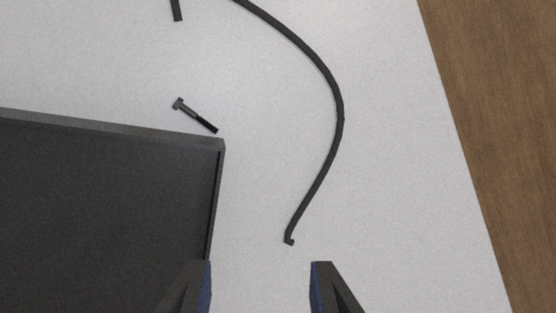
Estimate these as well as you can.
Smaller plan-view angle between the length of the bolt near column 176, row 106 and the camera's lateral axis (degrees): 38
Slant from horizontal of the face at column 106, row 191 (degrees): 0
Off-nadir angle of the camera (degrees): 15
